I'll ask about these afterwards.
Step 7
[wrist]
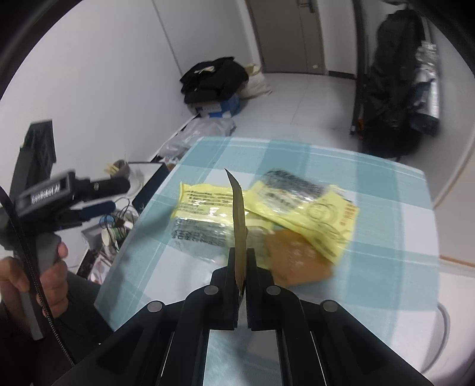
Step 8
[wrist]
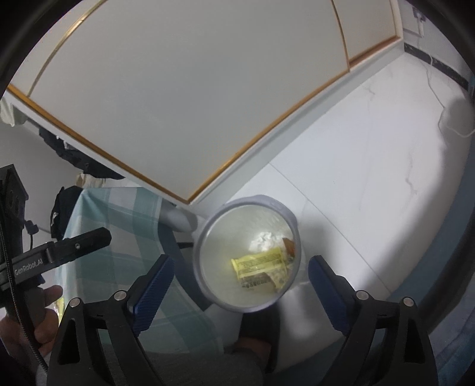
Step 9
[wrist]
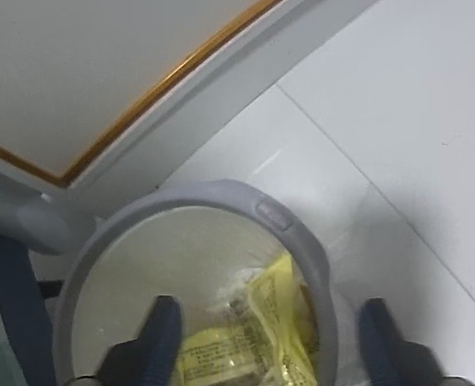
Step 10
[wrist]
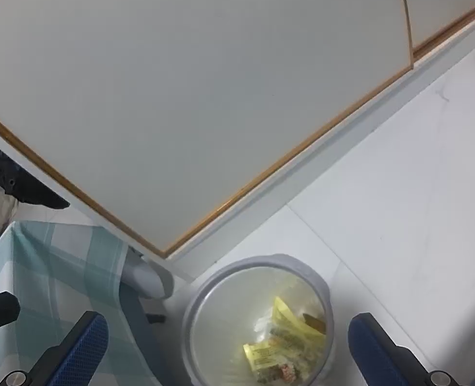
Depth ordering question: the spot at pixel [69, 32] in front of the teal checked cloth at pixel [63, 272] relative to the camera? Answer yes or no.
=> Yes
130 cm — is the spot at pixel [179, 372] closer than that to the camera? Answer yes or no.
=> Yes
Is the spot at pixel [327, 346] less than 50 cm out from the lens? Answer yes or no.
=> Yes
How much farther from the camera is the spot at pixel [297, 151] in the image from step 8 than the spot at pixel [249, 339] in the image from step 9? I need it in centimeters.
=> 19.5 cm
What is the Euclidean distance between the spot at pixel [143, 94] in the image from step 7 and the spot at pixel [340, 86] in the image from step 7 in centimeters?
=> 178.7 cm
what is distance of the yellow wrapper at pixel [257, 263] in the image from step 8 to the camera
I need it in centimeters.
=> 43.0 cm
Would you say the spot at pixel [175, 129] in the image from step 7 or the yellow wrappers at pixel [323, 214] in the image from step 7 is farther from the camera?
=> The spot at pixel [175, 129] in the image from step 7
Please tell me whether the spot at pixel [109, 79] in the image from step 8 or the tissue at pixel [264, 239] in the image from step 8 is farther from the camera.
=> The tissue at pixel [264, 239] in the image from step 8
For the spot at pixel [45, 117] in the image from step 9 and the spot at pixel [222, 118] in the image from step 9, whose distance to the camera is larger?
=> The spot at pixel [222, 118] in the image from step 9
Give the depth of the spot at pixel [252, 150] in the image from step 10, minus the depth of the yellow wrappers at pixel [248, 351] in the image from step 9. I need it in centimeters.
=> 18.2 cm
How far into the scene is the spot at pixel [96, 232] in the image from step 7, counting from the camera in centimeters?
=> 67.0 cm
